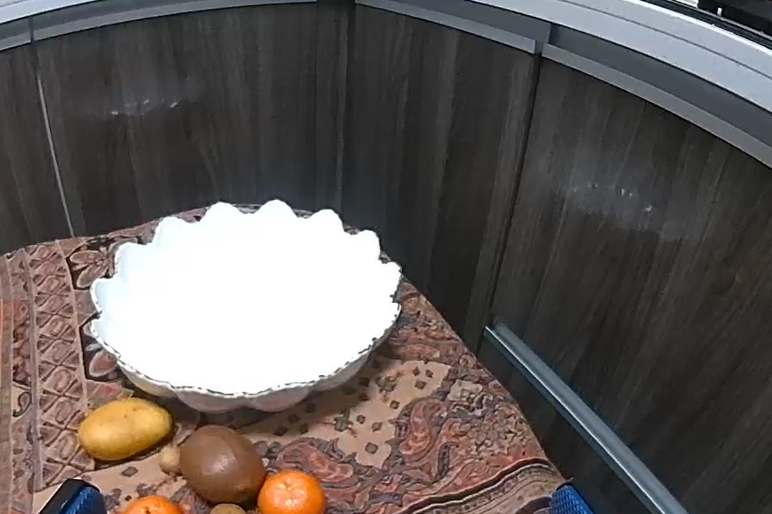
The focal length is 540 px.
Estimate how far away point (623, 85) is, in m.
0.359
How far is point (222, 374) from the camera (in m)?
0.476
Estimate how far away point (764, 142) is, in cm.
26.0
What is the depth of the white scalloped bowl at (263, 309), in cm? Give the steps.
Real size ≈ 27.2 cm
Edge pixels: (98, 310), (397, 302)
Size in pixels = sqrt((397 - 98)^2 + (310 - 302)^2) = 299 px
Depth = focal length * real size / size in pixels = 540 * 27.2 / 299 = 49.1 cm
